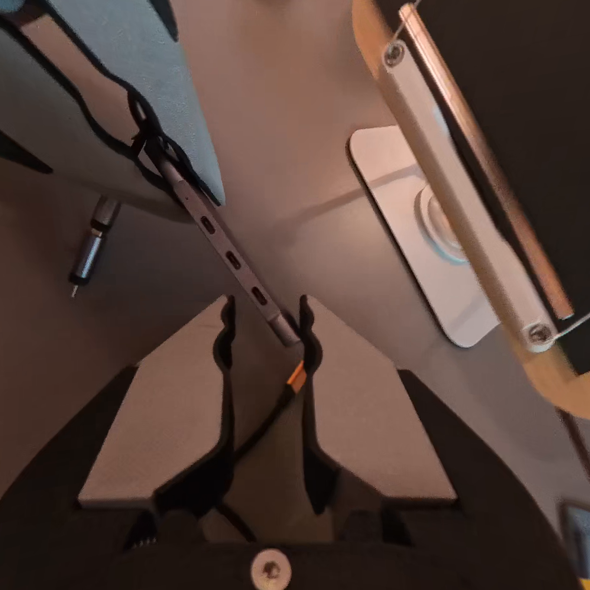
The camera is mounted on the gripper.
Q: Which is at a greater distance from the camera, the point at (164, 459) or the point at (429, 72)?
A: The point at (429, 72).
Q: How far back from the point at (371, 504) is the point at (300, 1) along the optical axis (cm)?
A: Around 32.4 centimetres.
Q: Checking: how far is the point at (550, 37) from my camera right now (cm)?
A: Around 22.3 centimetres.
